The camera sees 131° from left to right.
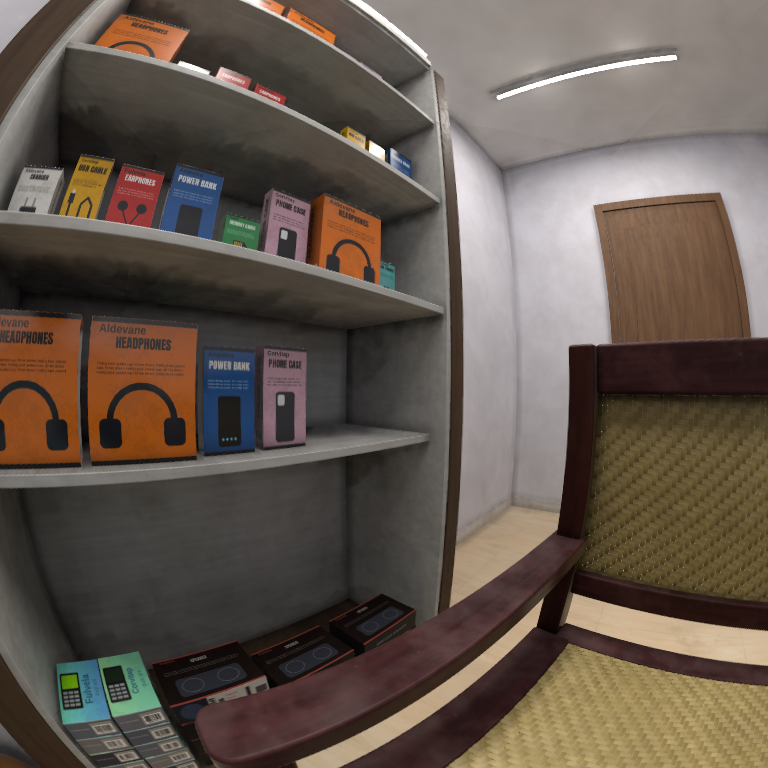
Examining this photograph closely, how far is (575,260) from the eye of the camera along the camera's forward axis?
190.0 cm

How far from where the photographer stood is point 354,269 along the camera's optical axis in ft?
2.277

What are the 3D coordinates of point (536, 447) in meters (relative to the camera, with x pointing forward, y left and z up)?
(2.100, -1.037, -0.432)

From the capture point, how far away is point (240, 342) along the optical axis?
2.633 ft

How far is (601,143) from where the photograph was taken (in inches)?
63.54

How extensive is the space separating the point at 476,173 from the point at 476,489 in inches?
78.89

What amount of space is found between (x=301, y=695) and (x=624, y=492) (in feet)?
1.468

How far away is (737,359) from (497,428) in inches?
70.09

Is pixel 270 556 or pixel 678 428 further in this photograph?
pixel 270 556

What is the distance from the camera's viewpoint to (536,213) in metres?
2.067

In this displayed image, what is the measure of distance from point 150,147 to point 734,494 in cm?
116.0

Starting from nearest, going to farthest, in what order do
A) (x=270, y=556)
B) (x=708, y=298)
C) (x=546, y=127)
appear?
(x=270, y=556)
(x=708, y=298)
(x=546, y=127)

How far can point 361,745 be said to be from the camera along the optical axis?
1.487 feet

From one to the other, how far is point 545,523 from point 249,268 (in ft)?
6.842

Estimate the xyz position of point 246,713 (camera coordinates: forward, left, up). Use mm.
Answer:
(131, 90, -217)

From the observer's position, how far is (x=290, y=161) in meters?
0.623

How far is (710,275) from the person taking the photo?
4.088ft

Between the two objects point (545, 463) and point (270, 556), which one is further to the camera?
point (545, 463)

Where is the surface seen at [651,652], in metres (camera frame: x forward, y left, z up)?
(0.271, -0.403, -0.405)

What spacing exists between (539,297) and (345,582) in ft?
6.758

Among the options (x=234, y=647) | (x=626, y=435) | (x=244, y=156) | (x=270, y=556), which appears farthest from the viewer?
(x=270, y=556)

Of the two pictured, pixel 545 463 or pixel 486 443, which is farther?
pixel 545 463

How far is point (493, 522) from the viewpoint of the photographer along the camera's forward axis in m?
1.907
